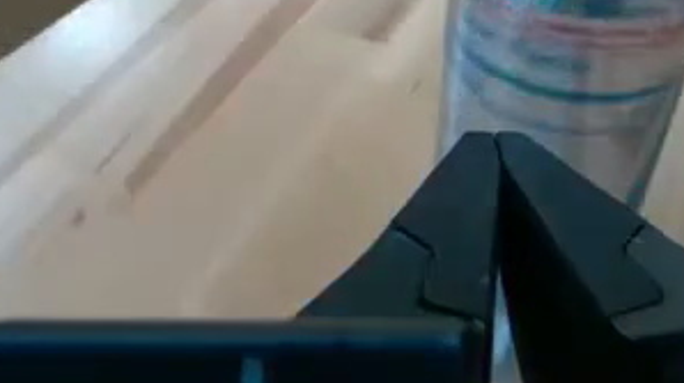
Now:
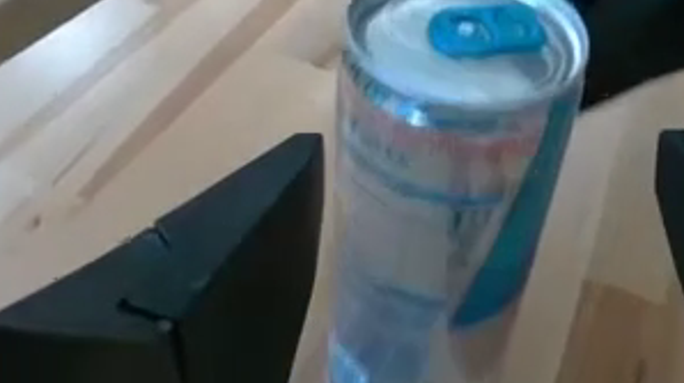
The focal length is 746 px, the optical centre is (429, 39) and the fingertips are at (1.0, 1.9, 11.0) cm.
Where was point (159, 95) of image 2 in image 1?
[204, 75]
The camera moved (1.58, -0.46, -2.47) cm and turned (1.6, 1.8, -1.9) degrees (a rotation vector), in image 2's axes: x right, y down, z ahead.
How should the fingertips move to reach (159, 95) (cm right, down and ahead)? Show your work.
Same point in image 1: (204, 75)
Lens distortion: small
With the camera's turn undone = (204, 75) rotated by (-1.6, -1.8, 1.9) degrees = (176, 88)
Parallax in x = 176 - 159 = 17 px
Pixels from centre = 176 - 429 = -253 px
Depth = (focal length * move right - pixels from centre * move ahead) / parallax = (746 * 1.58 - (-253) * (-2.47)) / 17 = (1178.68 - 624.91) / 17 = 553.77 / 17 = 32.6 cm
Right of the camera = (x - centre x) * depth / focal length = (159 - 429) * 32.6 / 746 = -11.8 cm
Down from the camera = (y - centre y) * depth / focal length = (95 - 39) * 32.6 / 746 = 2.4 cm
From the fingertips = (right, down, depth) - fingertips = (-11.8, 2.4, 32.6) - (1.0, 1.9, 11.0) = (-12.8, 0.5, 21.6) cm
Is that point where the fingertips would close? no
